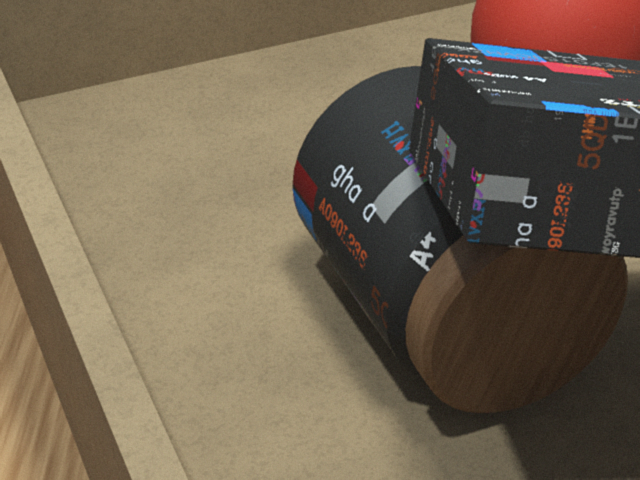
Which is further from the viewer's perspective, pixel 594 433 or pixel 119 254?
pixel 119 254

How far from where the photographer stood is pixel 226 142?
0.546m

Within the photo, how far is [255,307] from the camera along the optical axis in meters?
0.460

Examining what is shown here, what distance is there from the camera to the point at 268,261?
0.481 metres

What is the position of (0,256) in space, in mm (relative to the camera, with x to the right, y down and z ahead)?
(-120, 6, 492)

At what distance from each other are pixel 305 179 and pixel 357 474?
0.334ft

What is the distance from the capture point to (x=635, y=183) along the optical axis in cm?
31.9

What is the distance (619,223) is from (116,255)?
222mm

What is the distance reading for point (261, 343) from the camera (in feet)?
1.460

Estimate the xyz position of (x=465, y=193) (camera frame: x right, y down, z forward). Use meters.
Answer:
(0.036, -0.012, 0.325)

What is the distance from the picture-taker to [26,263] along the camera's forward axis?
41.6 cm

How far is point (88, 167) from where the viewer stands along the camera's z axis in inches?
20.99

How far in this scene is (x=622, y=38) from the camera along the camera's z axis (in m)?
0.506

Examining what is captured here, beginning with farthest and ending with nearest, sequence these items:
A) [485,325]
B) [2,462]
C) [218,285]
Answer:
[218,285], [2,462], [485,325]

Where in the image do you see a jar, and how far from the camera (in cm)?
(437, 280), 37.6 cm

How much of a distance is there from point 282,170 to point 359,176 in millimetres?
120

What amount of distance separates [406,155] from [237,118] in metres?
0.171

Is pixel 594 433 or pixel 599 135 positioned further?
pixel 594 433
